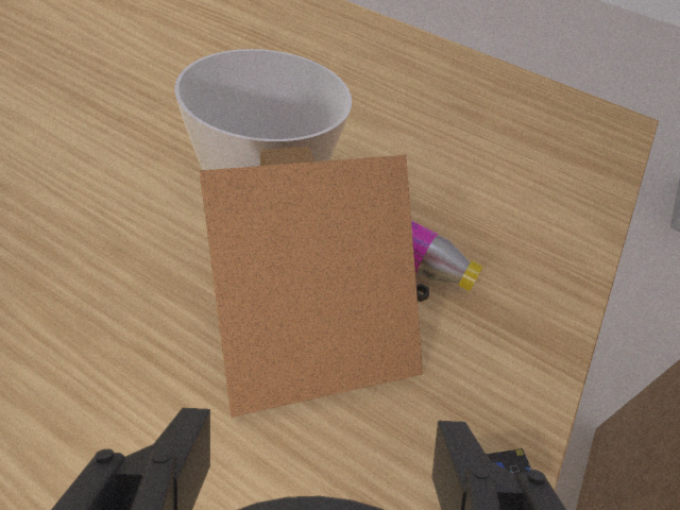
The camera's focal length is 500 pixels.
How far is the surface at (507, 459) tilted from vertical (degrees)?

90 deg.

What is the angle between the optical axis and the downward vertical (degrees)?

43 deg.

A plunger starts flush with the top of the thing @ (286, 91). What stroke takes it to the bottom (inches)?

4.3 inches.

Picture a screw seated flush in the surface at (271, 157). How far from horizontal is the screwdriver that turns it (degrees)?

90 deg.

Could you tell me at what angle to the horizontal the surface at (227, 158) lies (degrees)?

78 deg.

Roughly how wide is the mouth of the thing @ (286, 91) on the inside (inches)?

7.2 inches.

